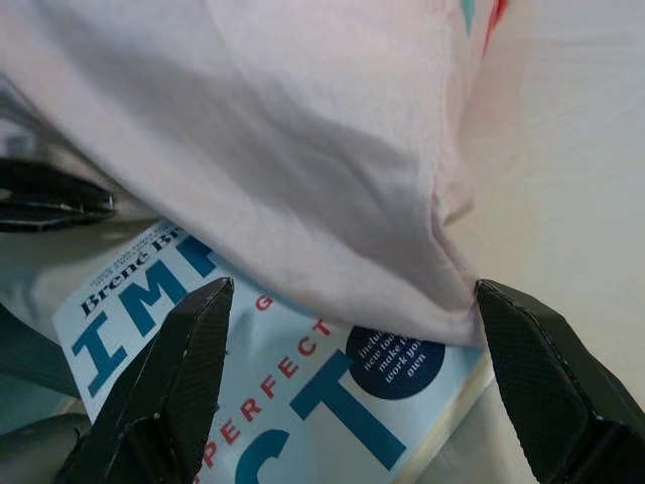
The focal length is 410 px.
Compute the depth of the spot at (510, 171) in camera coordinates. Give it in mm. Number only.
186
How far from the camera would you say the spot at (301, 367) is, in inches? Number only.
6.2
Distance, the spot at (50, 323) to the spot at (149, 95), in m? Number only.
0.166
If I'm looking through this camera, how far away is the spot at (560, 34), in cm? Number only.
24.1
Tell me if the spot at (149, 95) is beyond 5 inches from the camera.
yes
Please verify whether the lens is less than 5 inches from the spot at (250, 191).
no
